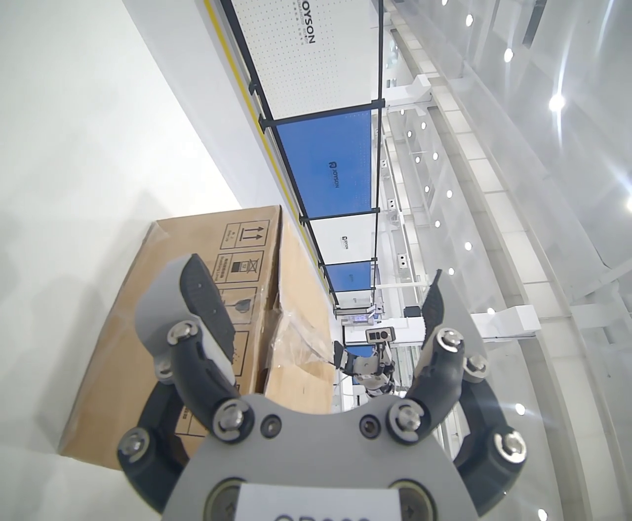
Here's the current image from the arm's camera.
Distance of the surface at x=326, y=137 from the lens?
93.8 inches
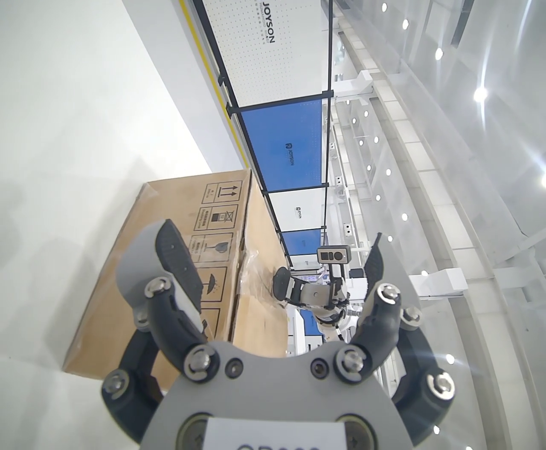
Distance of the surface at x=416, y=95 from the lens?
228.5 inches
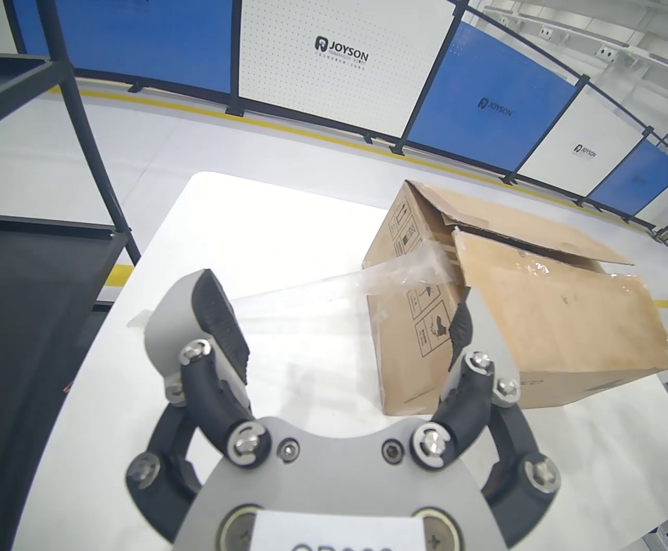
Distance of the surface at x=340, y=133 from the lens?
89.3 inches
